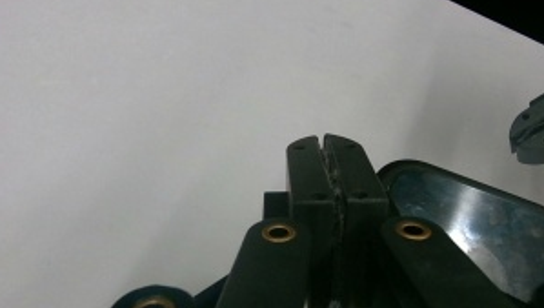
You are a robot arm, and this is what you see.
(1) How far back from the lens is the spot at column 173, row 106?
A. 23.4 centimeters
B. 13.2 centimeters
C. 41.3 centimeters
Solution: A
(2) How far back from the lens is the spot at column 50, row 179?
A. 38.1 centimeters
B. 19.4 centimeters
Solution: B
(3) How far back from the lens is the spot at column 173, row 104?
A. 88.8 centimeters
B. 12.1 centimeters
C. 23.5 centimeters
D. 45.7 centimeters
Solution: C
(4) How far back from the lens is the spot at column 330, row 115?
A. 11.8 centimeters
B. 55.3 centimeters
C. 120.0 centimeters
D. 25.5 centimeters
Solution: D
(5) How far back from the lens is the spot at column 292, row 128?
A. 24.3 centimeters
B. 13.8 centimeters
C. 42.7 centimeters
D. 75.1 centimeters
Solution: A
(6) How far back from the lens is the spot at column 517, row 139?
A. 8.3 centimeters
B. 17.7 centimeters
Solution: B
